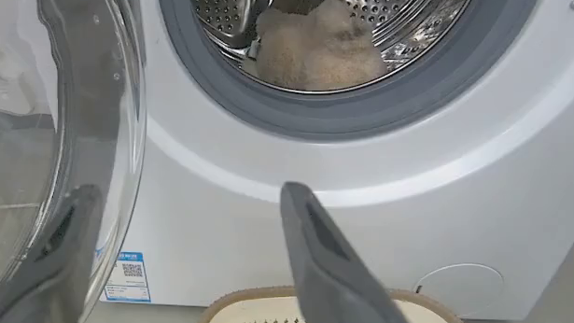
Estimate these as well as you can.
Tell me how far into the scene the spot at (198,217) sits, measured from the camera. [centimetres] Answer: about 54.3cm
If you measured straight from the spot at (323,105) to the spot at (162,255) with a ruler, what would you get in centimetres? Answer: about 27.7cm
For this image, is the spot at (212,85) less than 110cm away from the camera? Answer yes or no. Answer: yes
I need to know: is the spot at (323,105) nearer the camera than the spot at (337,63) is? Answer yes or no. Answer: yes
